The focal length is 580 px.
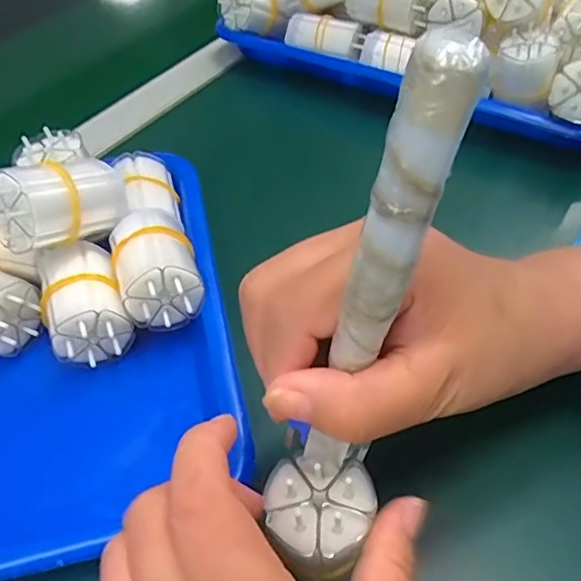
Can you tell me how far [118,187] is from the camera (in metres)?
0.312

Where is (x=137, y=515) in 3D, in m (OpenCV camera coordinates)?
(-0.048, 0.071, 0.182)

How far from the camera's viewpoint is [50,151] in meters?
0.329

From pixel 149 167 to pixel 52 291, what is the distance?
0.349 ft

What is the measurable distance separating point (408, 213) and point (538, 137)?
307 millimetres

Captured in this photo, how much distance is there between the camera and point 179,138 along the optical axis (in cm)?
48.1

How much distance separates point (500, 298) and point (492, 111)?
0.840 feet

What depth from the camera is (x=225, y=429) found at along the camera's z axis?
191 millimetres

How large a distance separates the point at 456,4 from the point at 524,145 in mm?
106

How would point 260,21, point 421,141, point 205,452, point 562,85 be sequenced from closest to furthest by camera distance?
point 421,141
point 205,452
point 562,85
point 260,21

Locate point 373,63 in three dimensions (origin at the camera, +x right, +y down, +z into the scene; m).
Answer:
(0.063, -0.170, 0.444)

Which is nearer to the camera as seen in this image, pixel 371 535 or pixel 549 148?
pixel 371 535

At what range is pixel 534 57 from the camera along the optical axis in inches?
14.84

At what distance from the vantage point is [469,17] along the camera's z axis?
1.315 ft

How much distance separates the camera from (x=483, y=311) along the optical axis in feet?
0.606

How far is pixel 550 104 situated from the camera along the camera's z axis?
1.250 ft

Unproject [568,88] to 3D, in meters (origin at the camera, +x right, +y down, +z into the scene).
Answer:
(0.177, -0.128, 0.369)

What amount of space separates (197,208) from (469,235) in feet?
0.642

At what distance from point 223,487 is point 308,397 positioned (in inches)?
1.43

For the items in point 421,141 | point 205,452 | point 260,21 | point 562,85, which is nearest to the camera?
point 421,141

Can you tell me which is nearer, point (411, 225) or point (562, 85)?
point (411, 225)

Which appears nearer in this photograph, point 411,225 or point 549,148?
point 411,225

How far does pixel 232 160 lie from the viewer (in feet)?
1.580
